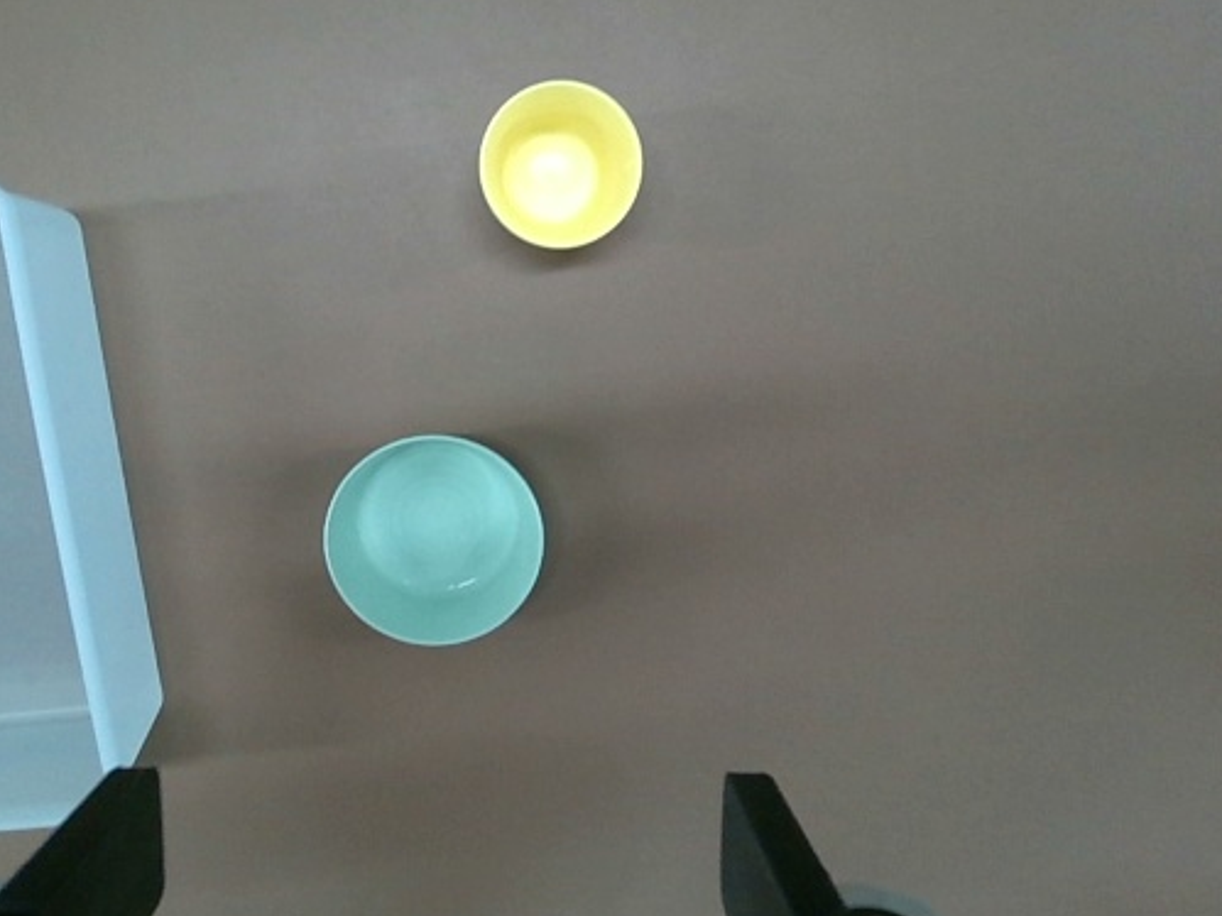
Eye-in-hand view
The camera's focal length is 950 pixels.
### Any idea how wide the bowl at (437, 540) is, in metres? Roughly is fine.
~0.13 metres.

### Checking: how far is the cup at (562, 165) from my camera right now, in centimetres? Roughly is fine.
~52 centimetres.

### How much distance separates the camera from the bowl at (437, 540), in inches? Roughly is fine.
~22 inches.

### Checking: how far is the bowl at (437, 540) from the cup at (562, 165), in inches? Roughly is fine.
~9 inches.

